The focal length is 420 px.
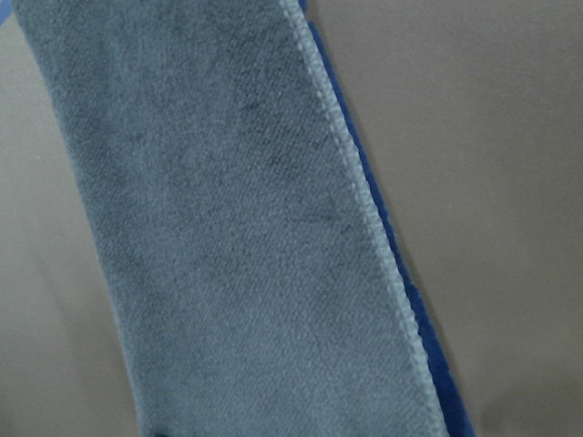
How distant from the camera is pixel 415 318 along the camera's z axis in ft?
0.47

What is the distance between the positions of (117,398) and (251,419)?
0.09m

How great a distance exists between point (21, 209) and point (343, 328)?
0.20 metres

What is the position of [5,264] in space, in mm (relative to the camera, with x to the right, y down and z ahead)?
(-175, 29, 256)

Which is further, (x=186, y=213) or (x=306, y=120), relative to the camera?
(x=186, y=213)

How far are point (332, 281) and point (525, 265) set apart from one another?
0.06 metres

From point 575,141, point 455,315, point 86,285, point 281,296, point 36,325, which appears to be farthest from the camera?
point 36,325

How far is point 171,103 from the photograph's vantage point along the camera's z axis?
0.18 metres

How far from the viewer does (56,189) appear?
22.5 centimetres

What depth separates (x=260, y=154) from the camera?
0.528 ft

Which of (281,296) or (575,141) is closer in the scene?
(575,141)

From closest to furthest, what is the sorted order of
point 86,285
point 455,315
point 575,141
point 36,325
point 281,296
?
1. point 575,141
2. point 455,315
3. point 281,296
4. point 86,285
5. point 36,325

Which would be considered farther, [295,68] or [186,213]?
[186,213]

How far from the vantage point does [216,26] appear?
0.534 ft

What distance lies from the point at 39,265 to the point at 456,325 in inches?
8.80

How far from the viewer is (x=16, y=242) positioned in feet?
0.81

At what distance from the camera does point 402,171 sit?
0.458ft

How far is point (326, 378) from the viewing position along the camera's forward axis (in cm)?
15.8

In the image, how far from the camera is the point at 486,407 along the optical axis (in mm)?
139

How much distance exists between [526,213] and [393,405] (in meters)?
0.08

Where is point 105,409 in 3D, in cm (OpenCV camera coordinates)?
(-10.3, 10.6, 23.1)

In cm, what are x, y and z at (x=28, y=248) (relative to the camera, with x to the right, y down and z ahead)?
(-15.3, 1.8, 24.3)

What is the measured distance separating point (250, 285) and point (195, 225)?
0.04 m
